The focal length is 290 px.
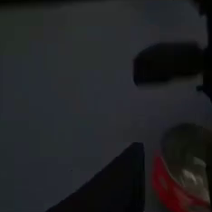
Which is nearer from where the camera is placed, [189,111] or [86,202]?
[86,202]

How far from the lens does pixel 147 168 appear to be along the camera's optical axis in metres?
0.29

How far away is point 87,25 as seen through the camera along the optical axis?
495mm

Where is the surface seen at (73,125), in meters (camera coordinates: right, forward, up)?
(-0.035, 0.344, -0.022)

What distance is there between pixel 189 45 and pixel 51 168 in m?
0.18

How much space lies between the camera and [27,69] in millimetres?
426

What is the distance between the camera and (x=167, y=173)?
226 mm

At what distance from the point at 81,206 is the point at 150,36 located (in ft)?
1.39

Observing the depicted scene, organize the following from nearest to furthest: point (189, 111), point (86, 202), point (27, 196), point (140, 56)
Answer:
point (86, 202) < point (140, 56) < point (27, 196) < point (189, 111)

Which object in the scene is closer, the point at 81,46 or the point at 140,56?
the point at 140,56

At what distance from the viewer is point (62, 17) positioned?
52.0 cm

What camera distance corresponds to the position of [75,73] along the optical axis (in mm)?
409

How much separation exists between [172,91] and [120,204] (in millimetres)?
318

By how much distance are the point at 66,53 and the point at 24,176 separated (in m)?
0.20

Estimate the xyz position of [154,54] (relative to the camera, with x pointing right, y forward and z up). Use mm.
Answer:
(36, 217, 38)

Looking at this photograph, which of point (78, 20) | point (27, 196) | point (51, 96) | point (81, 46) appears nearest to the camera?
point (27, 196)

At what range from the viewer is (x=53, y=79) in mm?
405

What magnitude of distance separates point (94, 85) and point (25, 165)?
13.3 cm

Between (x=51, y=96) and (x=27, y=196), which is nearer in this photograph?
(x=27, y=196)

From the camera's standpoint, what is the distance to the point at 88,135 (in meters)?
0.33

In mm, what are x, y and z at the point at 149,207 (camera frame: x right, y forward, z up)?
(39, 264, -91)

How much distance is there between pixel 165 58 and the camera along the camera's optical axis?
0.21 m

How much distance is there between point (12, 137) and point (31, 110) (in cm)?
4.1
